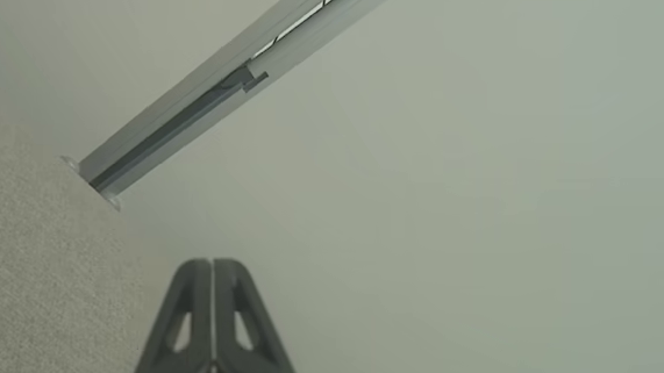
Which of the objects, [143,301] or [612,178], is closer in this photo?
[143,301]

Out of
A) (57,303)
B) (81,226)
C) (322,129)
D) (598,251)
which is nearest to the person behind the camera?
(57,303)

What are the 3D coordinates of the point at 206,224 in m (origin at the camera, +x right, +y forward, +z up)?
(-0.178, 0.796, -0.053)

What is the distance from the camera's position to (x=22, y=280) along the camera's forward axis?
263mm

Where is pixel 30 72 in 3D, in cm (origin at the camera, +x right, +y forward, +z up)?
(-35.8, 64.0, 14.0)

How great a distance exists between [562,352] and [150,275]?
33.29 inches

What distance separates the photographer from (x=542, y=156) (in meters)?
0.85

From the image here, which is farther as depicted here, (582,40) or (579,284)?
(579,284)

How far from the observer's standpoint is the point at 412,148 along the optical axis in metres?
0.81

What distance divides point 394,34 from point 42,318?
0.58 m

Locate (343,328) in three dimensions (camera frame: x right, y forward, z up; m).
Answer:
(0.019, 0.924, -0.228)

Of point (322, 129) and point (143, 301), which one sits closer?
point (143, 301)

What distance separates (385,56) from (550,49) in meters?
0.21

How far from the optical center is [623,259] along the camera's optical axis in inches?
37.91

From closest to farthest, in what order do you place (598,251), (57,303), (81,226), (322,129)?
(57,303), (81,226), (322,129), (598,251)

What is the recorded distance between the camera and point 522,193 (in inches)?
34.38

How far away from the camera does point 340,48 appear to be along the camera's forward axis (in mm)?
726

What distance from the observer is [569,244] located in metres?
0.93

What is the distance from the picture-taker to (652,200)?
3.025ft

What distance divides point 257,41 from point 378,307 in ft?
1.51

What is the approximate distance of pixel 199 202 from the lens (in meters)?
0.78

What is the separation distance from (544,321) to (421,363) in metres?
0.21

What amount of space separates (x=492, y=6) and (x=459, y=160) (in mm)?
200
